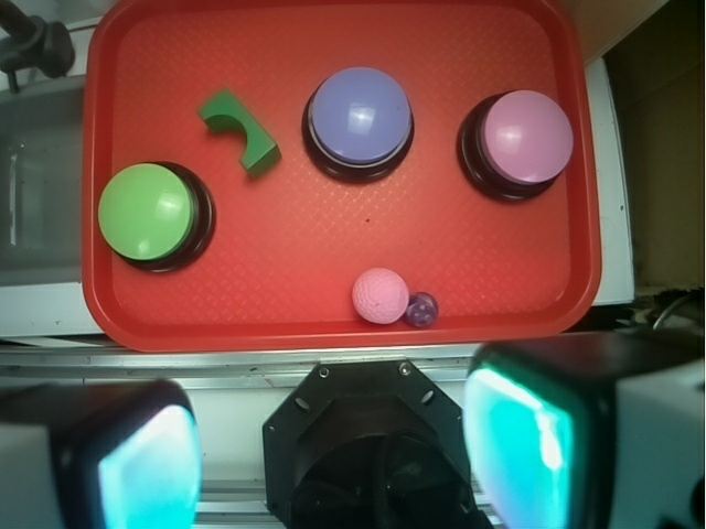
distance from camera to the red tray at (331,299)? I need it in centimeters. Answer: The red tray at (331,299) sits about 28.9 cm away.
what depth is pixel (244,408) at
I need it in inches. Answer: It's 11.2 in away.
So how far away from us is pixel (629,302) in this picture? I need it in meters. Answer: 0.297 m, roughly.
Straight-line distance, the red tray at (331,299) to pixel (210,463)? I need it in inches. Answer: It's about 6.4 in.
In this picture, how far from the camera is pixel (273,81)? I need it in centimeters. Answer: Approximately 29.3 cm.
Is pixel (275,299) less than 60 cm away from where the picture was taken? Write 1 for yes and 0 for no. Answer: 1
